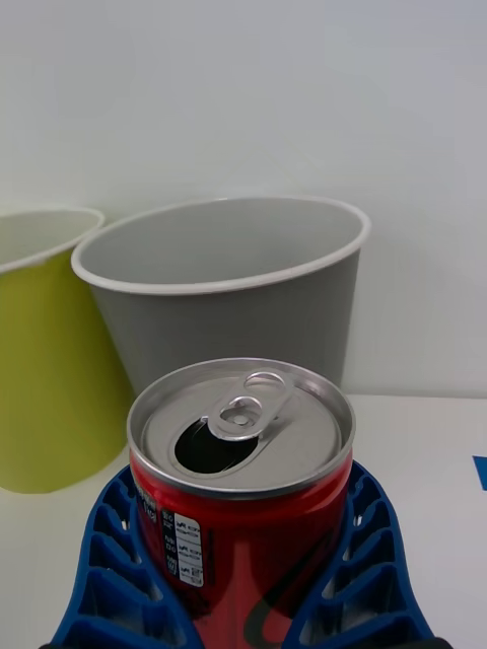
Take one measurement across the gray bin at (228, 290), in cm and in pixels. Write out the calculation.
True span ≈ 16.7 cm
Edge pixels: (96, 299), (354, 289)
Span in the image = √((354 - 96)² + (299 - 289)²) = 258 px
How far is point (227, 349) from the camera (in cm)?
23.3
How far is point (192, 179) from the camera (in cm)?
37.8
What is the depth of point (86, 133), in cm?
37.4
